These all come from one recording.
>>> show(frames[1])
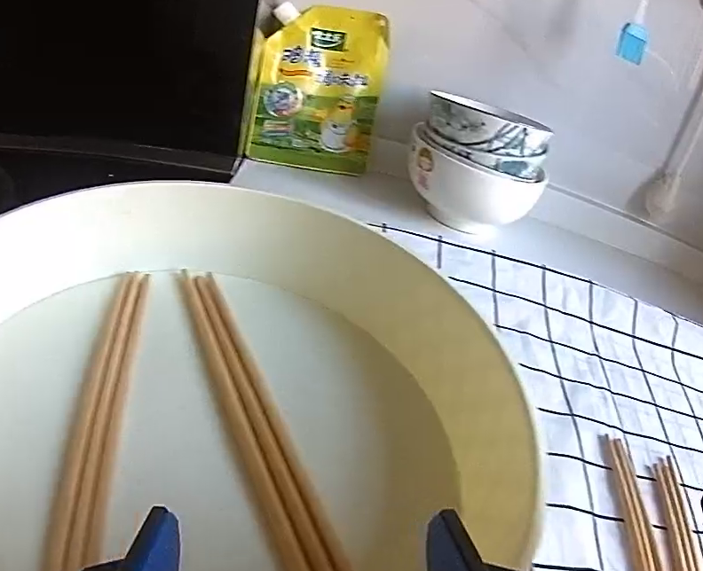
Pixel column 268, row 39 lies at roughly 51.0 centimetres from the camera.
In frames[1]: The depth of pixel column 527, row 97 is 54.7 centimetres.
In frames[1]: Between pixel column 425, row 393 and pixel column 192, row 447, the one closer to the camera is pixel column 192, row 447.
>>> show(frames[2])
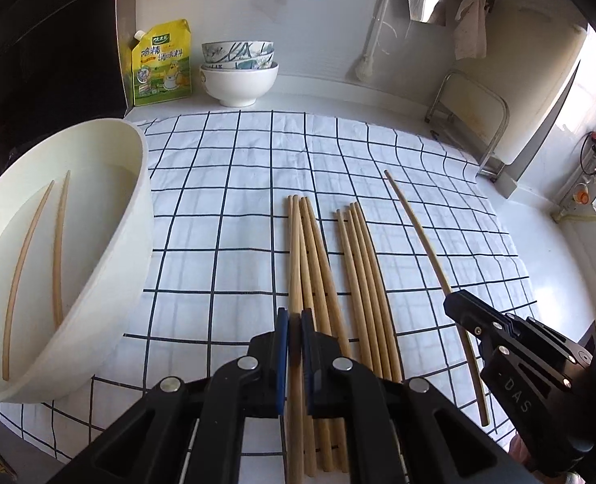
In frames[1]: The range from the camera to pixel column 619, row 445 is 32.2 centimetres.
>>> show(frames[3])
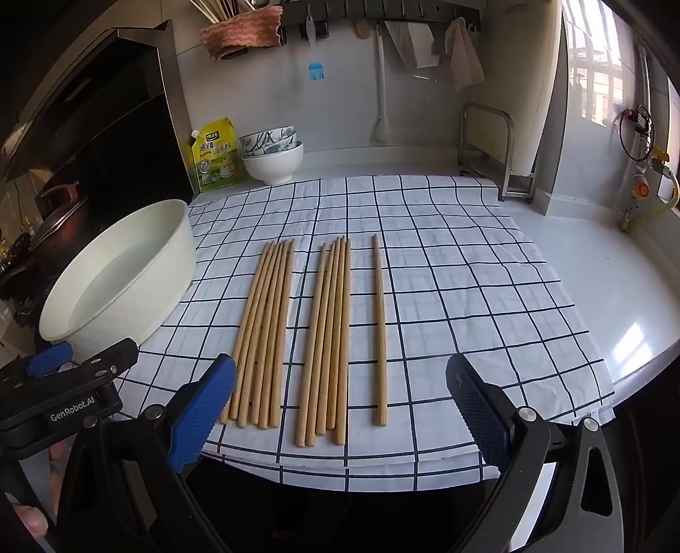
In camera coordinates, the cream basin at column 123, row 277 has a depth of 29.6 centimetres.
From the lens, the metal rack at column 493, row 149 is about 39.1 centimetres away.
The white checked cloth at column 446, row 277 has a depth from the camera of 27.1 centimetres.
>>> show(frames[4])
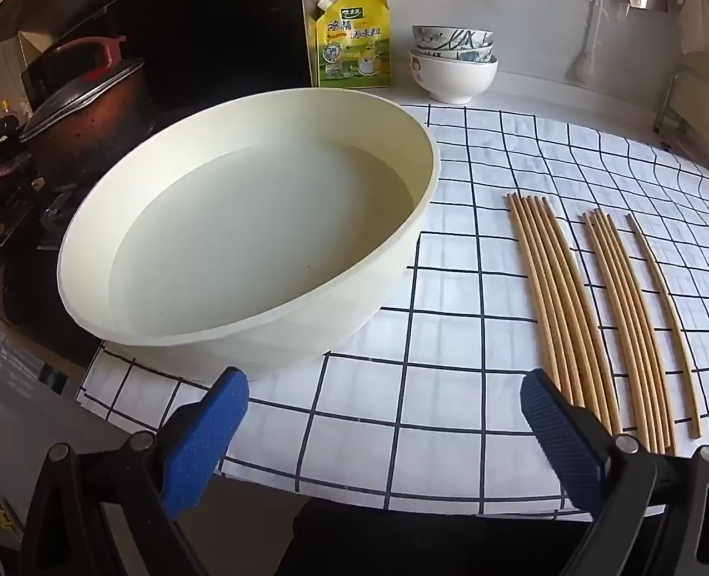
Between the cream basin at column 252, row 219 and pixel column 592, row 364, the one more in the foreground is pixel column 592, row 364.
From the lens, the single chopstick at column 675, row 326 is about 18.1 centimetres away.
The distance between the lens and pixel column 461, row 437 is 16.5 centimetres.
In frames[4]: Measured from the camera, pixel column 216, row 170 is 31.5 centimetres away.
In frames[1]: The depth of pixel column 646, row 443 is 34.0 centimetres.
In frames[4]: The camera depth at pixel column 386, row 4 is 41.2 centimetres.
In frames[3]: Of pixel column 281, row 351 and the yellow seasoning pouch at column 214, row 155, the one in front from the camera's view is pixel column 281, row 351.
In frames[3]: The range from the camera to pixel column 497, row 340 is 20.4 centimetres.
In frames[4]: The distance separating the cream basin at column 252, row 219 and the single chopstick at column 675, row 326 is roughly 35.5 centimetres.
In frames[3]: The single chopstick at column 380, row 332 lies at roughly 22.2 centimetres from the camera.
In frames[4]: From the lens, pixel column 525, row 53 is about 42.6 centimetres away.
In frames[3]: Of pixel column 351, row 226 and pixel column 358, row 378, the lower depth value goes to pixel column 358, row 378.
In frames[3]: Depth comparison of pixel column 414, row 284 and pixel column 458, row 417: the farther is pixel column 414, row 284.
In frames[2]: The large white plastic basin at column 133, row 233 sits 12.2 centimetres from the camera.
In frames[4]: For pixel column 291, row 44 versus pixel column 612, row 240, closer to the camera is pixel column 612, row 240.
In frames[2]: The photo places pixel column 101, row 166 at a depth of 21.2 centimetres.
